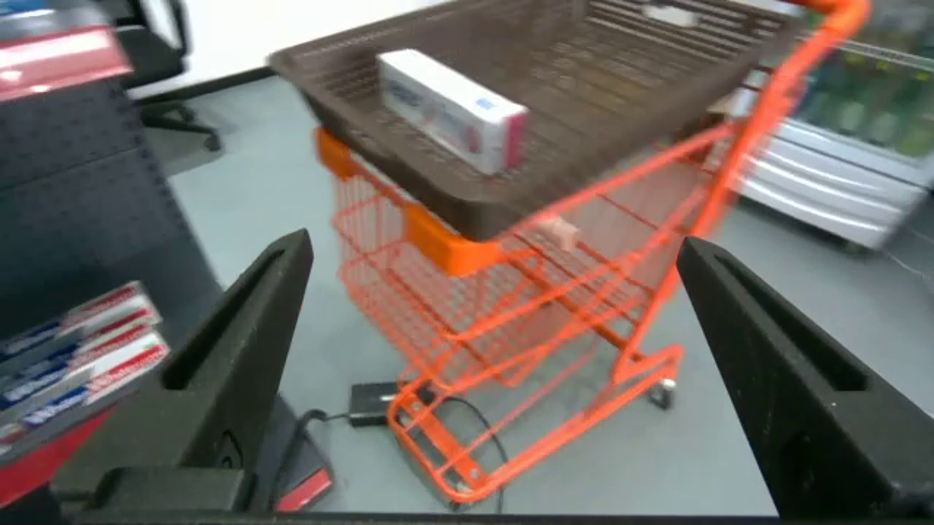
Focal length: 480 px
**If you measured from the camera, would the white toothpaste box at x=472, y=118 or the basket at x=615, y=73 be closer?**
The white toothpaste box.

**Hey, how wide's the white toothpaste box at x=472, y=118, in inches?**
2.5 inches.

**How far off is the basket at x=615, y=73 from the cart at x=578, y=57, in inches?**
2.2 inches.

